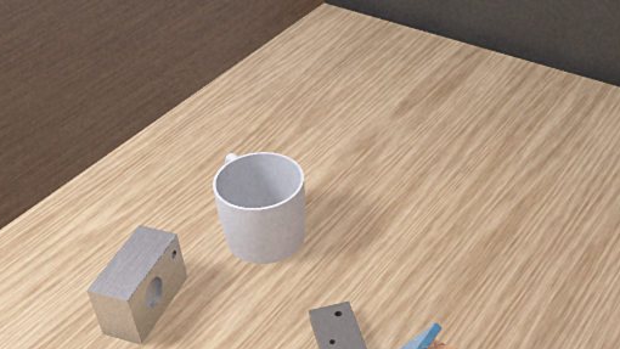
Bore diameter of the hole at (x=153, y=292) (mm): 28 mm
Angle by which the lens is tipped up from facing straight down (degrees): 51 degrees
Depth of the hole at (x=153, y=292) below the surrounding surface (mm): 5 mm
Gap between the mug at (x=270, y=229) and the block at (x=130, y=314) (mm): 45 mm
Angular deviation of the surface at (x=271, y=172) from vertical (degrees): 1 degree
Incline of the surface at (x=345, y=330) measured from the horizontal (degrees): 0 degrees
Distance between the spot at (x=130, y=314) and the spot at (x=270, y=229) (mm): 141 mm
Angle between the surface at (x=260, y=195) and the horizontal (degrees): 86 degrees
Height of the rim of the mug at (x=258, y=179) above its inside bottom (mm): 66 mm
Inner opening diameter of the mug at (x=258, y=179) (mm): 77 mm
